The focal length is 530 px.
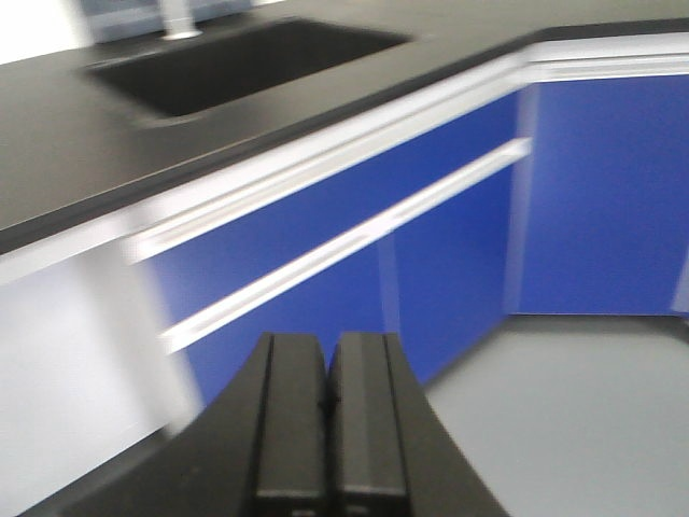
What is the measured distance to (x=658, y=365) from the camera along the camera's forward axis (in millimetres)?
1333

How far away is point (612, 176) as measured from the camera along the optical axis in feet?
3.48

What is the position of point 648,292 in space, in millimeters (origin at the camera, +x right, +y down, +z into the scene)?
(745, 137, 1262)

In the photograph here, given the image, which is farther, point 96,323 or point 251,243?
point 96,323

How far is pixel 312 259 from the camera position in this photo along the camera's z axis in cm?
79.2

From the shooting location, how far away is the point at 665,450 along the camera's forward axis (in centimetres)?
116.5

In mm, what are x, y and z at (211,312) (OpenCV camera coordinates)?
(-166, 109, 736)

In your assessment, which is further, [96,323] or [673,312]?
[673,312]

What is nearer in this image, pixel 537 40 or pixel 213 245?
pixel 213 245

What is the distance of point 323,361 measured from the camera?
4.42 inches

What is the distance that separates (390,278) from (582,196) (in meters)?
0.47

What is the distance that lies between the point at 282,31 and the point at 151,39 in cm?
27.2

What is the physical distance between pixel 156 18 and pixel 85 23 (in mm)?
139

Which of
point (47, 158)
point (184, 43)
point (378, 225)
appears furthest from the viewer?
point (184, 43)

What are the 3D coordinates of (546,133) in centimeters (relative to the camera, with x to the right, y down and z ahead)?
(41.6, -19.6, 103.9)

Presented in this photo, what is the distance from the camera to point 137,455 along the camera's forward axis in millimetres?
1233

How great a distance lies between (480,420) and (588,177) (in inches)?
23.91

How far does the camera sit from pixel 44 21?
3.486ft

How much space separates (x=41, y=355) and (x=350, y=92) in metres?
0.68

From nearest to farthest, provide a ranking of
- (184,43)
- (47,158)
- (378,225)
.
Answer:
(47,158) < (378,225) < (184,43)

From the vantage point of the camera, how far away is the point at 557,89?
0.98m

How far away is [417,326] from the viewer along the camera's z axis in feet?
3.58

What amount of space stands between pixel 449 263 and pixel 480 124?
287 millimetres
